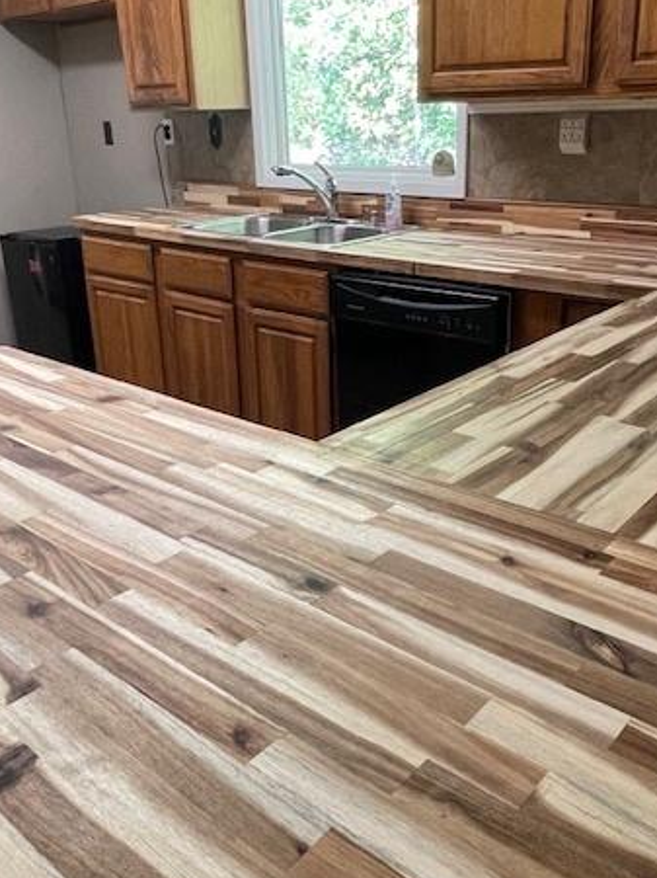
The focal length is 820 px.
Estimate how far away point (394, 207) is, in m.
3.176
